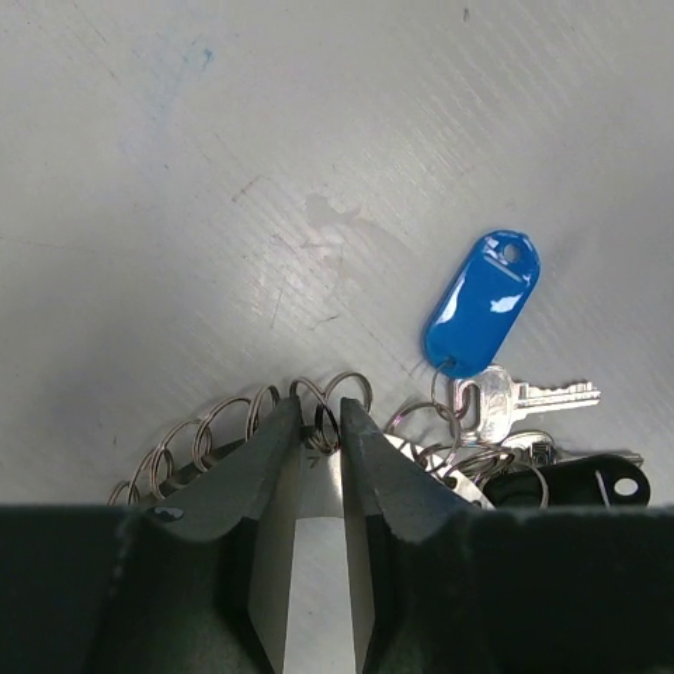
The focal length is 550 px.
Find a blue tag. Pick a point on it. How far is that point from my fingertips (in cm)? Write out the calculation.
Where the fingertips would meet: at (318, 409), depth ≈ 14.9 cm
Blue tag: at (469, 323), depth ≈ 16.4 cm
Forward = object depth - fingertip depth = 16.4 - 14.9 = 1.5 cm
Right of the fingertips ≈ 4.5 cm
Down from the fingertips ≈ -2.4 cm
Distance = √(forward² + right² + down²) = √(1.5² + 4.5² + (-2.4)²) = 5.3 cm
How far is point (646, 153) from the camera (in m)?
0.177
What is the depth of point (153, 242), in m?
0.147
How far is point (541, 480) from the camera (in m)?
0.162
